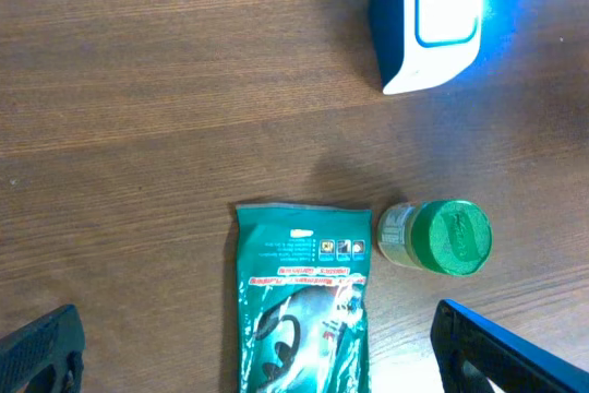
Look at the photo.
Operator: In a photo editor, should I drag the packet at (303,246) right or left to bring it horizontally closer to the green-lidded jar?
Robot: right
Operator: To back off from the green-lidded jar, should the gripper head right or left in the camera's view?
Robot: left
